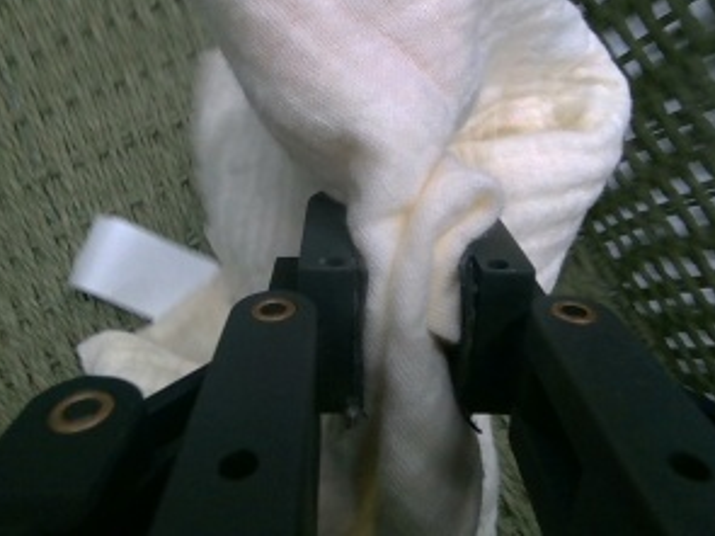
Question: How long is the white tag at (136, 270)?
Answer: 1.8 in

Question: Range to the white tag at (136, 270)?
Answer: 8.0 in

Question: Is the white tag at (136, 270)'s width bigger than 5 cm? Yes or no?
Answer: no

